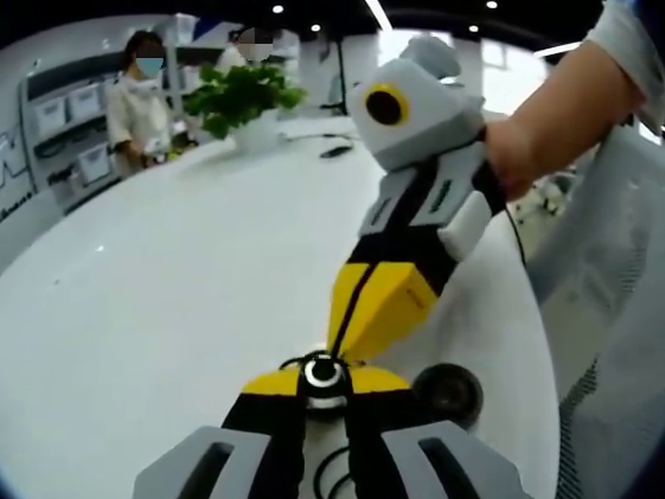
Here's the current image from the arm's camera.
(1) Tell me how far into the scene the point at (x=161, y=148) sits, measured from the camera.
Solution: About 34.8 inches.
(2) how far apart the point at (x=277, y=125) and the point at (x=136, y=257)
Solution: About 24.4 inches.
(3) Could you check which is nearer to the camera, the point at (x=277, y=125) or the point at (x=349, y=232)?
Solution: The point at (x=349, y=232).
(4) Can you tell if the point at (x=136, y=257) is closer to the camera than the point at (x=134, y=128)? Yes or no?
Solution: Yes.
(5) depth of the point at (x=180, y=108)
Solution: About 69.2 inches.
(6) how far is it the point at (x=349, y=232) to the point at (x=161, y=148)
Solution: About 42.9 inches.
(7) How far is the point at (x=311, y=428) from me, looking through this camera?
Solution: About 4.3 inches.
